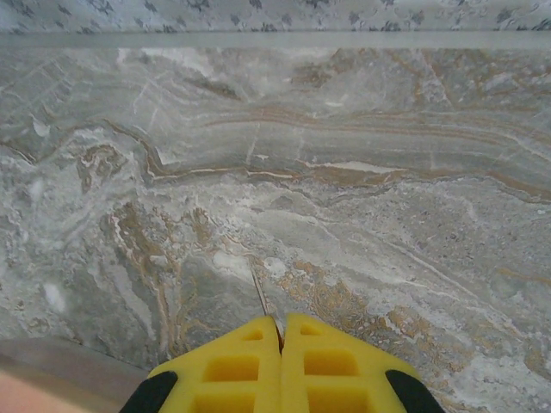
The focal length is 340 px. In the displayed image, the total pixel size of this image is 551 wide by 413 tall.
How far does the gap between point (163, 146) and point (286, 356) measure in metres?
0.26

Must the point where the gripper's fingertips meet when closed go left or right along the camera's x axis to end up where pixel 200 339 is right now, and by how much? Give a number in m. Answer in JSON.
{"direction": "left", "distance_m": 0.055}

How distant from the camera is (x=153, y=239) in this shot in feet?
0.88

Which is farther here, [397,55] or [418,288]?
[397,55]

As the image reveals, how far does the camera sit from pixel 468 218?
216 mm

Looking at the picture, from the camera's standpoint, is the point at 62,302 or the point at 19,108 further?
the point at 19,108

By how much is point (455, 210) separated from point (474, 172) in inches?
1.18

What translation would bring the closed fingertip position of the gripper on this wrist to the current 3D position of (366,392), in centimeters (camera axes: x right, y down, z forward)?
(1.4, -0.3, -3.6)

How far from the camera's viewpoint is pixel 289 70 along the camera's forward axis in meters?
0.29

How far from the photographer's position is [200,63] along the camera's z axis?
0.32m

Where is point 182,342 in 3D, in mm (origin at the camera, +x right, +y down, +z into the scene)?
(-67, 96, 236)

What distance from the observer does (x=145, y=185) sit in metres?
0.29

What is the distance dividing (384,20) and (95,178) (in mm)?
289

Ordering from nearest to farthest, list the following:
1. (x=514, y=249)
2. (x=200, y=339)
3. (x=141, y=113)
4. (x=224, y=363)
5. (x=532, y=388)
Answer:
(x=224, y=363) → (x=532, y=388) → (x=514, y=249) → (x=200, y=339) → (x=141, y=113)

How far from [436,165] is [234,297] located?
0.17m

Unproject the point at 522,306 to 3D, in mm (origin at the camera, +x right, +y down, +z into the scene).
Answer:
(143, 59, 194)

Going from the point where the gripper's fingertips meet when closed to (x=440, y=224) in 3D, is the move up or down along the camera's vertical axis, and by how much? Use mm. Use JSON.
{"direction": "up", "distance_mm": 23}

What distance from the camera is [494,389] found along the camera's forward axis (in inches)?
7.29

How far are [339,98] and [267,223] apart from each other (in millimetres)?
116

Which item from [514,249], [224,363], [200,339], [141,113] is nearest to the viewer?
[224,363]

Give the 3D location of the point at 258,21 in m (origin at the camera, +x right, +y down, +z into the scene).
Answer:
(-0.017, -0.174, 0.314)

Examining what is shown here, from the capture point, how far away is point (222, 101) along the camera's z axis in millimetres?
297

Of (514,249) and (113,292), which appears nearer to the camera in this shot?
(514,249)

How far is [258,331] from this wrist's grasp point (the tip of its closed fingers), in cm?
1.4

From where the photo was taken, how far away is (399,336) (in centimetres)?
20.5

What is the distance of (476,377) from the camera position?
18.9 centimetres

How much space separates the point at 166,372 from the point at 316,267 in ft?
0.57
